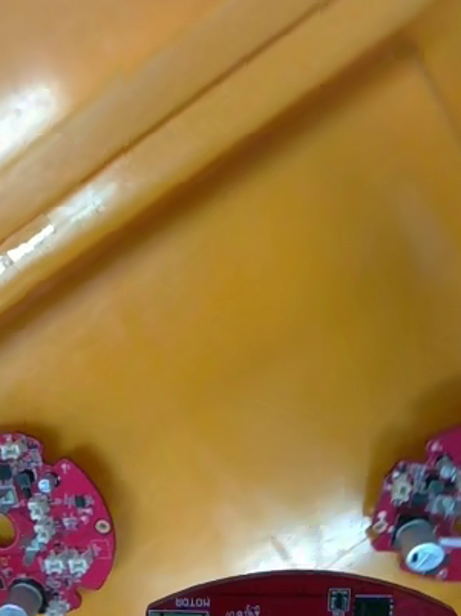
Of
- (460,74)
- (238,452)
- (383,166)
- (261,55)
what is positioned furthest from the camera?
(238,452)

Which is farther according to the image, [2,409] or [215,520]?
[215,520]

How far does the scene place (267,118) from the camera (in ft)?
0.546

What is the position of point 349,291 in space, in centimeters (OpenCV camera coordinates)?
(4.7, -0.6, 24.5)

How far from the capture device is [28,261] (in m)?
0.169

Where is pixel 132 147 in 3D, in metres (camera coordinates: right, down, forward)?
(-0.026, -0.043, 0.164)

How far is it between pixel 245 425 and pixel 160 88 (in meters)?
0.144

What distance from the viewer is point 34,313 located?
23.6 cm

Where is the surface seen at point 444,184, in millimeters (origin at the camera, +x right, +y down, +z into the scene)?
(81, -46, 239)

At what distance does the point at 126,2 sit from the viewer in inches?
8.46

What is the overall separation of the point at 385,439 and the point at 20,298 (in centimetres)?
16.7

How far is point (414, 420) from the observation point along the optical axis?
0.856 feet

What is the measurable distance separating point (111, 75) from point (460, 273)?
15.3 centimetres

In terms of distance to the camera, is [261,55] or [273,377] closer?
[261,55]

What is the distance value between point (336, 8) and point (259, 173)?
0.253 ft

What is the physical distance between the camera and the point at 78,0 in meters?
0.213

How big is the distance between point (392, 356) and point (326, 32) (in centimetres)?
13.5

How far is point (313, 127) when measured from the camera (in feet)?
0.753

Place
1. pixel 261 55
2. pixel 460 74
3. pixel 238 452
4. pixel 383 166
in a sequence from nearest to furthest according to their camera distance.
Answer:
pixel 261 55 < pixel 460 74 < pixel 383 166 < pixel 238 452

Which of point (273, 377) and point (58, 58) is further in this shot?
point (273, 377)

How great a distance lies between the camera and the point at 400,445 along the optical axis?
10.36 inches

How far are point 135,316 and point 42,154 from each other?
91 mm

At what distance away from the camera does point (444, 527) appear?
0.265m
